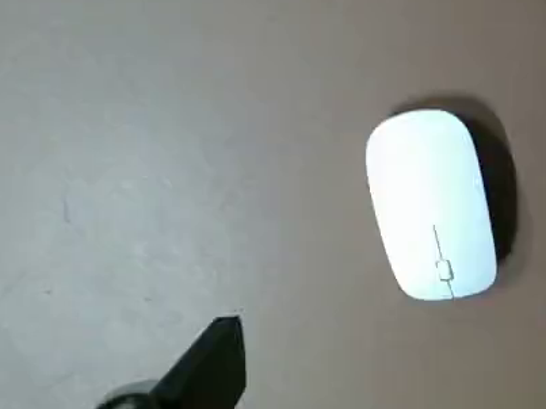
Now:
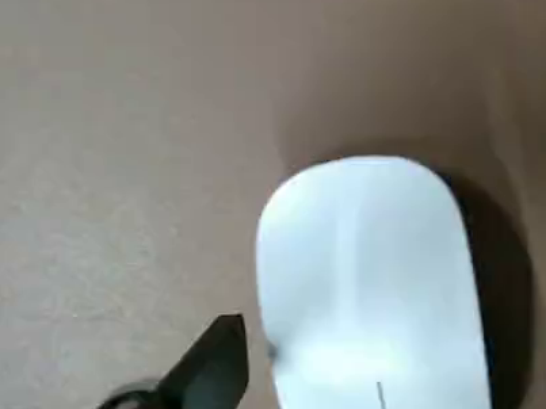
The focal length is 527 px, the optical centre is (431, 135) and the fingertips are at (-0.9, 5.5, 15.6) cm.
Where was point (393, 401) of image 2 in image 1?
[442, 234]
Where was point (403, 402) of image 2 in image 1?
[447, 237]
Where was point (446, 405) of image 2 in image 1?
[470, 246]
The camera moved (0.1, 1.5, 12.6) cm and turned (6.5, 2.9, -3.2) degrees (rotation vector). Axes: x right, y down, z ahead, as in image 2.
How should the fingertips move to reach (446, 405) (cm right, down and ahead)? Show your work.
Same point in image 1: (470, 246)
Lens distortion: small
With the camera's turn undone = (470, 246) rotated by (-6.5, -2.9, 3.2) degrees = (436, 311)
Parallax in y = 311 - 405 = -94 px
Pixels from centre = 311 - 135 = 176 px
Depth = (focal length * move down - pixels from centre * move ahead) / parallax = (527 * 1.5 - 176 * 12.6) / (-94) = (790.5 - 2217.6) / (-94) = -1427.1 / (-94) = 15.2 cm
Right of the camera = (x - centre x) * depth / focal length = (446 - 431) * 15.2 / 527 = 0.4 cm
Down from the camera = (y - centre y) * depth / focal length = (405 - 135) * 15.2 / 527 = 7.8 cm
From the fingertips = (right, down, depth) - fingertips = (0.4, 7.8, 15.2) - (-0.9, 5.5, 15.6) = (1.3, 2.3, -0.4) cm
Would closing now pinch that exact spot? no
